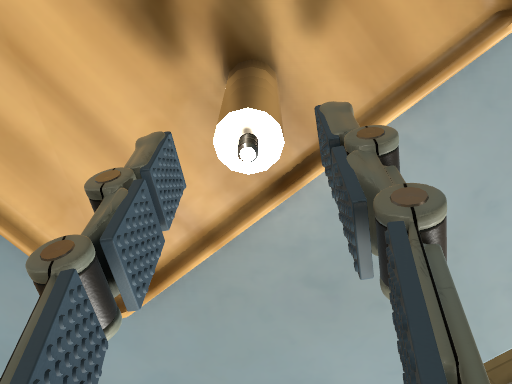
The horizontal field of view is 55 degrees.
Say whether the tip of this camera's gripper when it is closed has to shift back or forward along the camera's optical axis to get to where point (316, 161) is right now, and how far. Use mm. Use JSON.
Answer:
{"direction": "forward", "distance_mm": 103}

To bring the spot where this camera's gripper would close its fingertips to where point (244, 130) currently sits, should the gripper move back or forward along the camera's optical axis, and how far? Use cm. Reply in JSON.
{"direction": "forward", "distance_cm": 1.9}

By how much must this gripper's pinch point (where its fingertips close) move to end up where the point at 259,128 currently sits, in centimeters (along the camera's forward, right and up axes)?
(1.9, 0.5, 1.7)

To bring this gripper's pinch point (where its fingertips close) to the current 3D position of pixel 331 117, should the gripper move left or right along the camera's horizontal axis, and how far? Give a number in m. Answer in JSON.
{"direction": "right", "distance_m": 0.029}

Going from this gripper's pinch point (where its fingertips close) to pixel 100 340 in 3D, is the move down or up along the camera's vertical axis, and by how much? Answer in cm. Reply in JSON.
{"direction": "down", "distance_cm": 4.3}

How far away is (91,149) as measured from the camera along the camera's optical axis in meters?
0.28

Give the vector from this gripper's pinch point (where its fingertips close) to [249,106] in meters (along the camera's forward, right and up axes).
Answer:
(0.016, 0.001, 0.025)

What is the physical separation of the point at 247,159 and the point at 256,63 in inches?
3.40

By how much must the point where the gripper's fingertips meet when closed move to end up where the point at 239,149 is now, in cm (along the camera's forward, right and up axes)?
(1.1, -0.3, 0.8)

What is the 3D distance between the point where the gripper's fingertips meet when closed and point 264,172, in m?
0.12

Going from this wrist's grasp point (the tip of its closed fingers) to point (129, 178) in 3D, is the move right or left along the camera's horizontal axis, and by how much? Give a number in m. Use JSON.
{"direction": "left", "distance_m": 0.036}

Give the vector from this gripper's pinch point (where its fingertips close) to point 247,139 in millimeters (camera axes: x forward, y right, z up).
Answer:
(14, 0, 12)

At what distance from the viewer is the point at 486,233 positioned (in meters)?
0.31

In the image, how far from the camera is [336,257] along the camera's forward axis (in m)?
0.32

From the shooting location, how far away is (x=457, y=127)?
0.28 m

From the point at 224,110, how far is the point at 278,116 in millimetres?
22

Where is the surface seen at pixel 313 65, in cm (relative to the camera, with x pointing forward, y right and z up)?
(25.7, 3.0, 6.6)

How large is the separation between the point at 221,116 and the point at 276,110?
24 millimetres

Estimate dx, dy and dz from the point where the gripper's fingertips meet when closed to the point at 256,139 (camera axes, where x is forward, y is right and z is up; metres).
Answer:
(0.017, 0.004, 0.013)

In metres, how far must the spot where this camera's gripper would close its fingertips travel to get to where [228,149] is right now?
0.03
